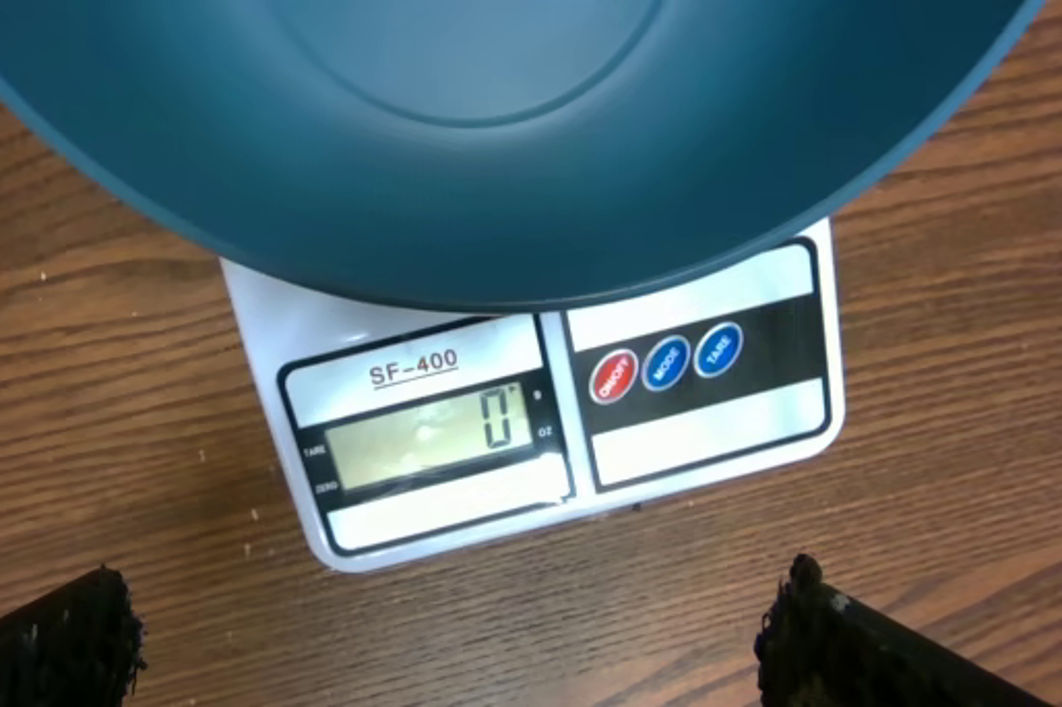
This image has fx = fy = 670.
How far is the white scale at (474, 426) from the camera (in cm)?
17.9
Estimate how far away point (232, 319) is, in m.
0.19
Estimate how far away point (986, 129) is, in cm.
19.2
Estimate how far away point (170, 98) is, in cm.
11.6
